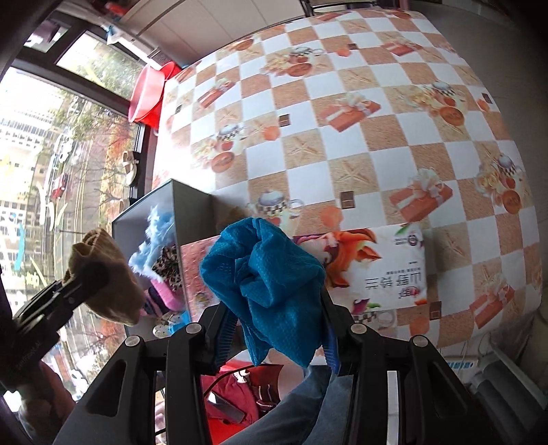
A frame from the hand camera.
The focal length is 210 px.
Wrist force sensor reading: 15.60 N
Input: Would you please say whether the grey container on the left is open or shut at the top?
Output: Open at the top
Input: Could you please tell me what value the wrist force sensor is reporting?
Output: The wrist force sensor is reporting 15.60 N.
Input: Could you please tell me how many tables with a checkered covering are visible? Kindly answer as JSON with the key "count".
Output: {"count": 1}
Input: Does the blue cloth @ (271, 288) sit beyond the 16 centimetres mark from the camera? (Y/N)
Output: N
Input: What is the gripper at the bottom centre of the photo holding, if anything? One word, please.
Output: Cloth
